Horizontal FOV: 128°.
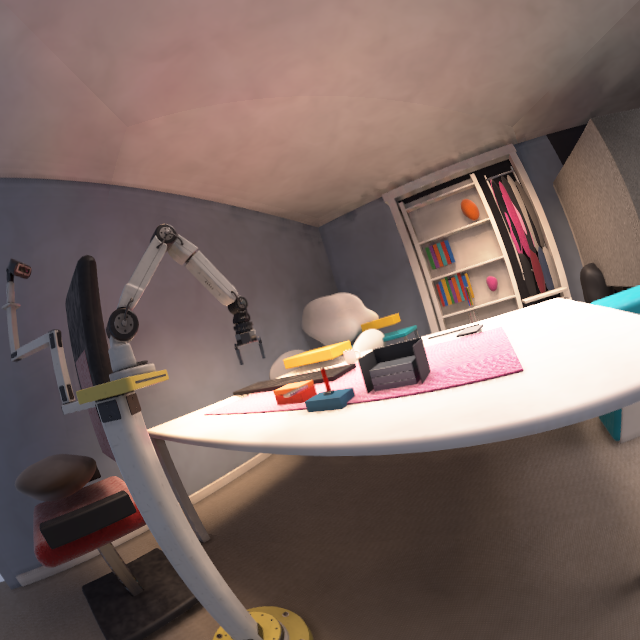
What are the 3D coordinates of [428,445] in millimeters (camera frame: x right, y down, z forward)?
(206, 239, 480)

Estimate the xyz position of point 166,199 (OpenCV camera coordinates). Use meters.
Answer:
(-1.431, -1.124, 2.233)

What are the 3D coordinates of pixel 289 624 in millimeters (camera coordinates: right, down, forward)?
(-105, 1050, 574)

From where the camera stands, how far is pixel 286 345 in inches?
123.49

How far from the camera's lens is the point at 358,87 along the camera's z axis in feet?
5.36

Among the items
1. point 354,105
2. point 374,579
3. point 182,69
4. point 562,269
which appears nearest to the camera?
point 374,579

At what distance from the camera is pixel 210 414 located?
1.30 metres

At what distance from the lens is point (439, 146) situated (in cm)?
270.0

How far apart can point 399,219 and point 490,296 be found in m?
1.56

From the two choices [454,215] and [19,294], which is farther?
[454,215]

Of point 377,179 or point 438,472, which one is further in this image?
point 377,179

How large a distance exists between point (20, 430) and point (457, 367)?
2250mm

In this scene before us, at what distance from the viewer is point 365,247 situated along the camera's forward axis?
4141mm

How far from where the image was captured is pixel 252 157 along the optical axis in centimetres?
222.4

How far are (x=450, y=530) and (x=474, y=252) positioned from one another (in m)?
3.22

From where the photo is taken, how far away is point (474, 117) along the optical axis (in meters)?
2.14

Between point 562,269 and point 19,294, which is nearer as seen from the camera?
point 19,294

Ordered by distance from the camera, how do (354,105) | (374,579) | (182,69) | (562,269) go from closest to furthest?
(374,579), (182,69), (354,105), (562,269)

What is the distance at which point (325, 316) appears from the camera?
3.14m

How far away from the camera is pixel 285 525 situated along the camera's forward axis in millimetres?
1311

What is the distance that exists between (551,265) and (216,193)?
152.67 inches

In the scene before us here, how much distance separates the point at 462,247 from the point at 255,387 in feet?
10.03

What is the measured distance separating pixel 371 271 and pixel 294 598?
3951mm
